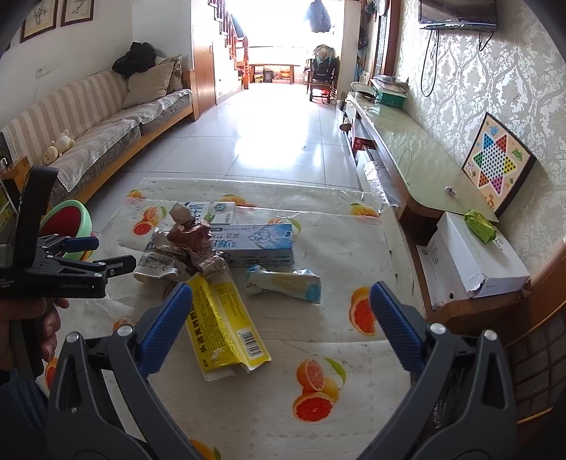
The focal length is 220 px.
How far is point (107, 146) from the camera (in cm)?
92.4
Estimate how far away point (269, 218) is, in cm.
36.2
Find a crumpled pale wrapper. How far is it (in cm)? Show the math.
Position in the image: (283, 283)
Opposite edges: (246, 278), (321, 287)
Span in pixels = sqrt((321 - 246)**2 + (287 - 278)**2) = 76 px
Actual span ~ 9.3 cm
Depth = focal length * actual span / span in pixels = 220 * 9.3 / 76 = 26.9 cm
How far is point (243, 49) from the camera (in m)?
2.842
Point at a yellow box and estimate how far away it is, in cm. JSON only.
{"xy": [226, 325], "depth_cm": 19.4}
